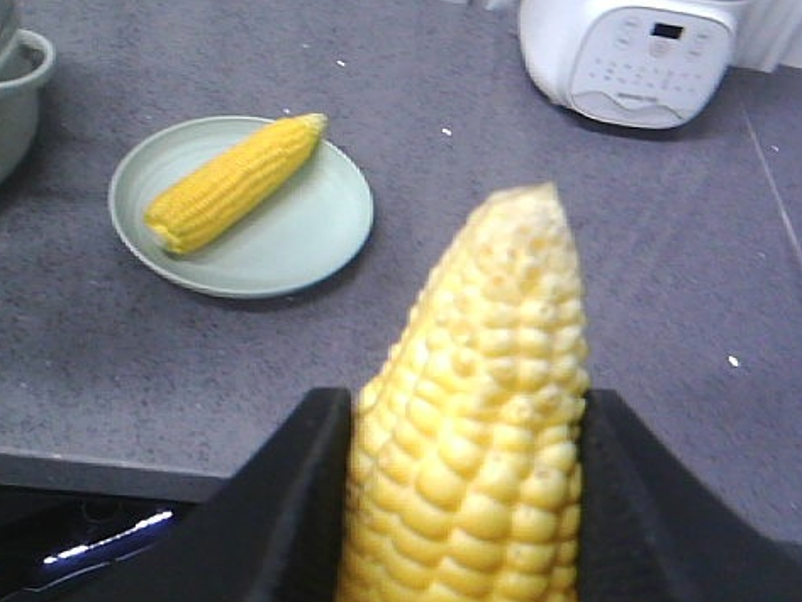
> the yellow corn cob @ 192,212 broader than 30 millimetres
Answer yes or no.
yes
> Checking: how far is the yellow corn cob @ 192,212 from my camera right now (millimeters)? No need to be exact.
about 600 millimetres
> distance from the cream plate @ 314,224 to the yellow corn cob @ 192,212 (millimeters)? No need to be exact.
about 99 millimetres
